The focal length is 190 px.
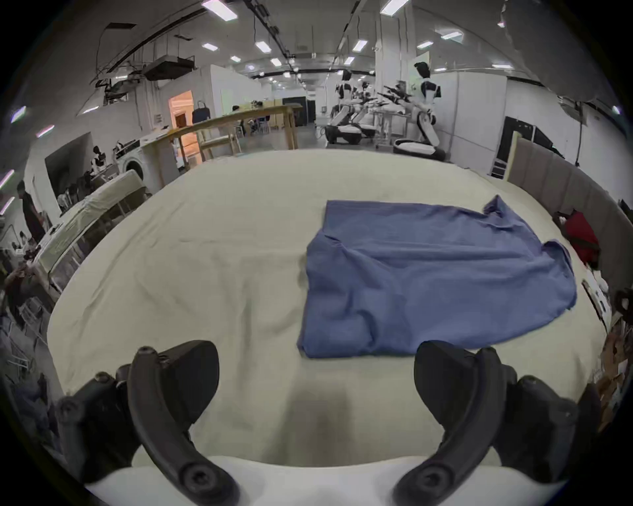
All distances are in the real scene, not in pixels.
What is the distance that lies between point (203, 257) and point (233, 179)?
1.264 feet

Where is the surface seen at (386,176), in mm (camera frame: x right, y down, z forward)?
(215, -240, 521)

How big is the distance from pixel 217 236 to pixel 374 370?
0.308 m

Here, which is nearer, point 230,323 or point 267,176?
point 230,323

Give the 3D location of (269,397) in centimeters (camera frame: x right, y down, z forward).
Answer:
(-4.1, 12.4, 12.8)

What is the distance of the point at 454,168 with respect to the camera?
73.3cm

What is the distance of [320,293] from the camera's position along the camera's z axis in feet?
0.677

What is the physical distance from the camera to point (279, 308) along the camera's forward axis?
0.640ft

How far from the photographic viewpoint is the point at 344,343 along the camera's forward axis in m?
0.164

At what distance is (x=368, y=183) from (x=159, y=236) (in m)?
0.520

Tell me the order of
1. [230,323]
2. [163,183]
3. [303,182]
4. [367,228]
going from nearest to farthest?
[230,323] → [367,228] → [303,182] → [163,183]

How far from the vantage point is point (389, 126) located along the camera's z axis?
3011mm

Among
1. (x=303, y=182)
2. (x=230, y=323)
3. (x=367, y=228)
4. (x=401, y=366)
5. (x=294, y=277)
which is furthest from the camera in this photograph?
(x=303, y=182)

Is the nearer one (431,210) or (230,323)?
(230,323)

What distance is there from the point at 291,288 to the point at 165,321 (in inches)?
6.60

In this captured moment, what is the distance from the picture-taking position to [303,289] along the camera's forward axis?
8.42 inches

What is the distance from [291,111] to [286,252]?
1584 mm

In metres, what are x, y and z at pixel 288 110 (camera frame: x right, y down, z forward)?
(-0.237, -1.200, 1.261)

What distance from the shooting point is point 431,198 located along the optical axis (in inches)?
16.05

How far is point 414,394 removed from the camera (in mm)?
121

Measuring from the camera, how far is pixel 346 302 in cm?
19.6

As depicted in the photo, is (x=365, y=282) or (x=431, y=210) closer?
(x=365, y=282)

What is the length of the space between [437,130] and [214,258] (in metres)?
4.006
